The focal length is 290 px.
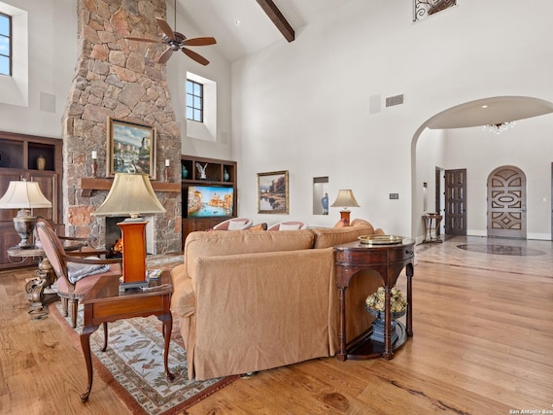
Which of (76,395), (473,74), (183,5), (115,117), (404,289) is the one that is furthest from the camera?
(183,5)

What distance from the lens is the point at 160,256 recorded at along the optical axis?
660cm

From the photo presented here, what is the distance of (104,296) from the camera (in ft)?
5.68

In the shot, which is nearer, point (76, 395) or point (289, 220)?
point (76, 395)

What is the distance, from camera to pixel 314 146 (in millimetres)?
7214

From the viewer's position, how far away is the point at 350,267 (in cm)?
207

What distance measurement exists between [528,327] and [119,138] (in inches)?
277

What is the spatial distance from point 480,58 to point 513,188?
6625 mm

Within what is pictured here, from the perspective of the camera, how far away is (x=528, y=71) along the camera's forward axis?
433 centimetres

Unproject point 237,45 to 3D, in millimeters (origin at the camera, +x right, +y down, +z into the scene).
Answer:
(-1112, -4658, 8388)

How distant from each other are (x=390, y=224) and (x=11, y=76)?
7.56 metres

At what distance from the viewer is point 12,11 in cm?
530

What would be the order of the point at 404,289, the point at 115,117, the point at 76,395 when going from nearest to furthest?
1. the point at 76,395
2. the point at 404,289
3. the point at 115,117

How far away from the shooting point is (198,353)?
1818mm

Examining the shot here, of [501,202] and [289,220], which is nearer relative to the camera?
[289,220]

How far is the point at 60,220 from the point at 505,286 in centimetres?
754

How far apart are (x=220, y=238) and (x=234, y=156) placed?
7309 millimetres

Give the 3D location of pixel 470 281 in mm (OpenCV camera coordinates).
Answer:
(2867, 1088, 4248)

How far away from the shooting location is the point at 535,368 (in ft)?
6.56

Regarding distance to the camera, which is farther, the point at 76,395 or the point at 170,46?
the point at 170,46

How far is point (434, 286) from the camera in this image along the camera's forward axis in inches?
160

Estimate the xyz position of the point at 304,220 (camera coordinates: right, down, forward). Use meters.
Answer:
(0.73, 0.32, 7.50)

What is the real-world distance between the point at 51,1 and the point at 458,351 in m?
8.33
